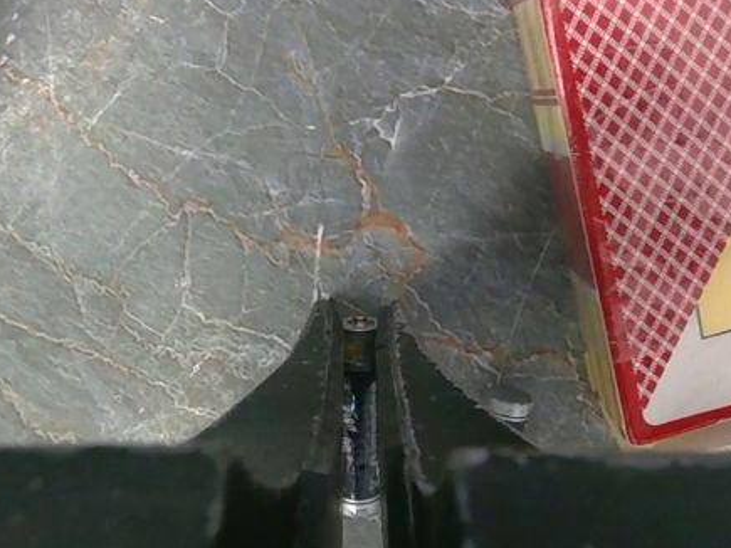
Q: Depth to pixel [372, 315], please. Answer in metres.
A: 0.155 m.
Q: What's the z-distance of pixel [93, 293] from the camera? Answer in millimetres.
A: 152 mm.
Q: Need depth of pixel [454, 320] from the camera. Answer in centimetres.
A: 15.6 cm.
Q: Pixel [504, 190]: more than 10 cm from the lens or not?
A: Yes.
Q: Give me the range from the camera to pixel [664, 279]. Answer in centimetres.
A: 13.4 cm.
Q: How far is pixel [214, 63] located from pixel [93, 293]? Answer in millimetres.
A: 54 mm.
